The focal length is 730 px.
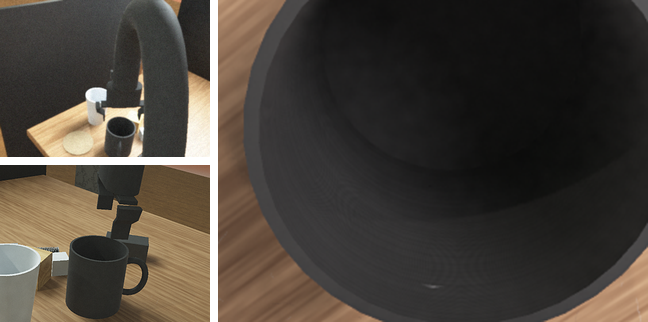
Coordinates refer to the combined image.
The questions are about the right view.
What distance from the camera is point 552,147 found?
0.22 meters

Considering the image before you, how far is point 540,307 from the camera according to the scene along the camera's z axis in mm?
157

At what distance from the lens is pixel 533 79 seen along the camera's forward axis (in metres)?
0.23

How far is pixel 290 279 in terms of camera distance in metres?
0.26

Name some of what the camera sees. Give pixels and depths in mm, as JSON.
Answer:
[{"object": "mug", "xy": [465, 125], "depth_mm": 239}]

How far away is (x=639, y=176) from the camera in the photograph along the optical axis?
0.529 ft

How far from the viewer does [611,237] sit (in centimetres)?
16.0
